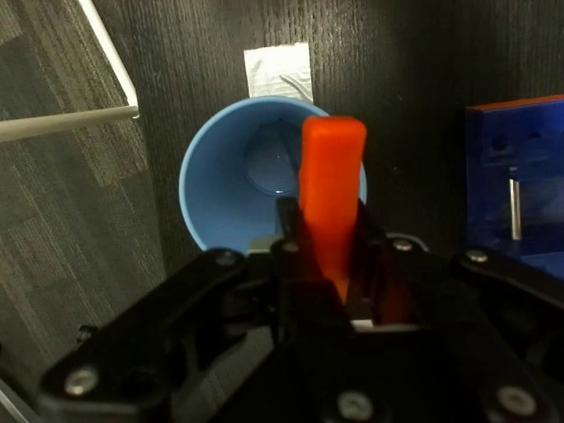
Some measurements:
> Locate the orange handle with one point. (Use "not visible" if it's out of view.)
(332, 177)
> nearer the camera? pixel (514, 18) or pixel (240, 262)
Pixel (240, 262)
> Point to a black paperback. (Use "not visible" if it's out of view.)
not visible
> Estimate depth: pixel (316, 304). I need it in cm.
~9.4 cm
